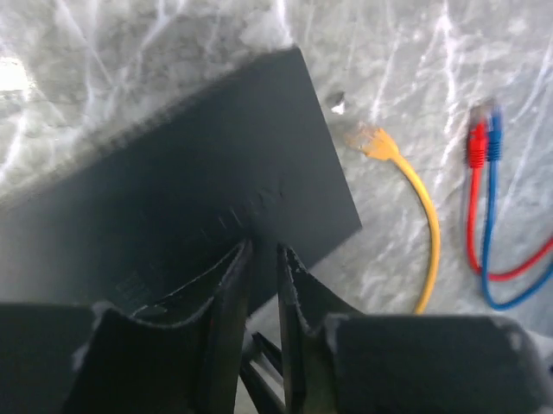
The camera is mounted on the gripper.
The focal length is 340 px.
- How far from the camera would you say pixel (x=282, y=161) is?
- Roughly 146 millimetres
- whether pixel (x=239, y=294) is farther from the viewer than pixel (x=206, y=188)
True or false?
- False
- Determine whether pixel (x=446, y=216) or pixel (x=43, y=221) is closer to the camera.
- Pixel (x=43, y=221)
